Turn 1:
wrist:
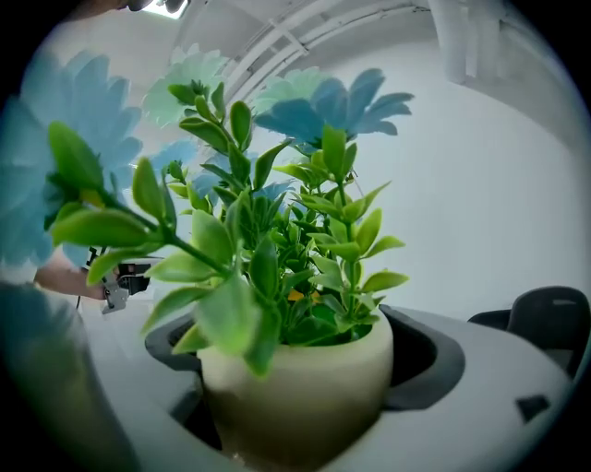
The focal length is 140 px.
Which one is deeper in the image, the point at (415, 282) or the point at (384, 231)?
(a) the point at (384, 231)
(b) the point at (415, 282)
(a)

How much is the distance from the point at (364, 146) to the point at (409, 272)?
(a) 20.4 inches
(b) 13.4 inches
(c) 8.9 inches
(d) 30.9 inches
(a)

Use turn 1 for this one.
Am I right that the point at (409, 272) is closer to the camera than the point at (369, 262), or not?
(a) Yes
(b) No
(a)

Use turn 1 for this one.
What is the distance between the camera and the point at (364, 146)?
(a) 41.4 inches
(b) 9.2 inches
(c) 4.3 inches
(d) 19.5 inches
(d)

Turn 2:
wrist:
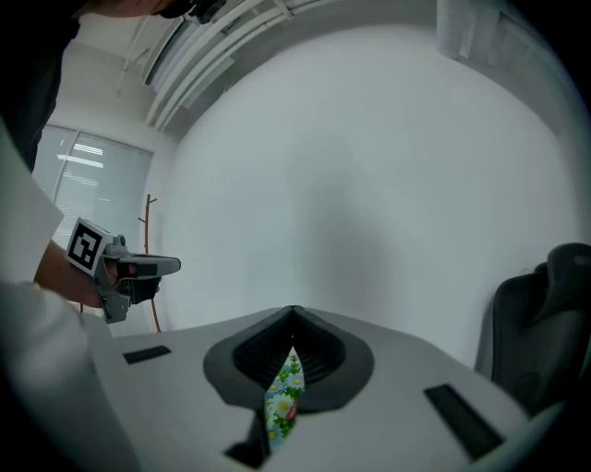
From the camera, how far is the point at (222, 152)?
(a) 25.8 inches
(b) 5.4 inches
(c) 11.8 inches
(a)

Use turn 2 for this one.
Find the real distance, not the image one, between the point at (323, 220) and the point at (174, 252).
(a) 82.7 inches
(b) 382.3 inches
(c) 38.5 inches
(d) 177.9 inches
(c)

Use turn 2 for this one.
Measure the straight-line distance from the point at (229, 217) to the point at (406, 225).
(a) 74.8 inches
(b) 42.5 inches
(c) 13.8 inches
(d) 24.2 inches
(d)

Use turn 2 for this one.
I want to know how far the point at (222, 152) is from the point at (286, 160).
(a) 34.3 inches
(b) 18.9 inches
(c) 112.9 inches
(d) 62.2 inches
(b)

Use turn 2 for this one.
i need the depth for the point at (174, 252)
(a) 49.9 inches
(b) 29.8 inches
(b)

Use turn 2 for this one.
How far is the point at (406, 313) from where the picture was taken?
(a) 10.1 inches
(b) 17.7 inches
(a)

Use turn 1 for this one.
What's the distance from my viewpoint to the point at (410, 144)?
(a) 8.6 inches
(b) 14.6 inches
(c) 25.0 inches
(b)

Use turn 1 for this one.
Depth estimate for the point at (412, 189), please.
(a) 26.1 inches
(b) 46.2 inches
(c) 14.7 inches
(c)

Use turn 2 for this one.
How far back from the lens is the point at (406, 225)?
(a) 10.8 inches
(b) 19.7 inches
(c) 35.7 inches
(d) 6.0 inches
(a)

